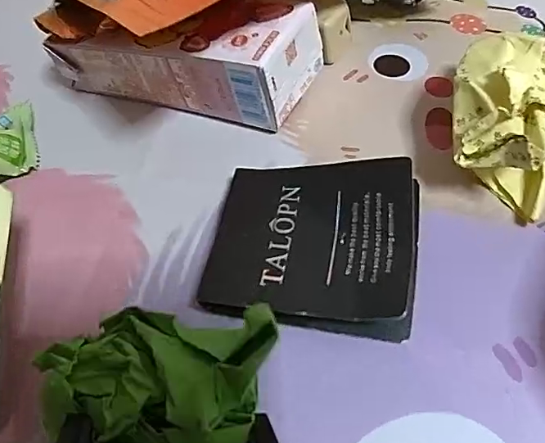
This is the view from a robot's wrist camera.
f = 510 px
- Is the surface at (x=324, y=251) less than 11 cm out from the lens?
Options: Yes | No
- No
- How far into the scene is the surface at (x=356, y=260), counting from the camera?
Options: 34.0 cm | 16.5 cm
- 16.5 cm
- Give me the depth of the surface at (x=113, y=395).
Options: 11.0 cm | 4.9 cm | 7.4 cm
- 11.0 cm
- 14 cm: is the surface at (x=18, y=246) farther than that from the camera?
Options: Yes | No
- Yes
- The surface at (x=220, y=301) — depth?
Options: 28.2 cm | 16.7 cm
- 16.7 cm
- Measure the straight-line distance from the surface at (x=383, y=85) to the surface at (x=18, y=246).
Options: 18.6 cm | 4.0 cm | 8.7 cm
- 18.6 cm
